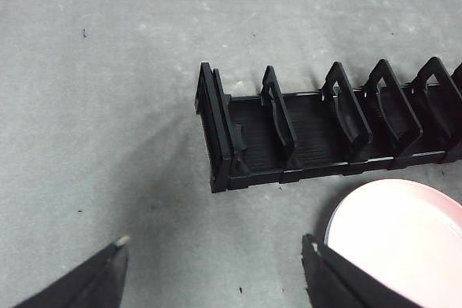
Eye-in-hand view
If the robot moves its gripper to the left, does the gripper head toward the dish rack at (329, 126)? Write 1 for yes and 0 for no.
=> 0
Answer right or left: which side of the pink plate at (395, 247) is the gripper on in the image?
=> left
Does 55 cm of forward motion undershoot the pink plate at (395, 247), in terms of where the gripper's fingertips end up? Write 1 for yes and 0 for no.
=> 0
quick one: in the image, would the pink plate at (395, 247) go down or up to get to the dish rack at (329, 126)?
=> up
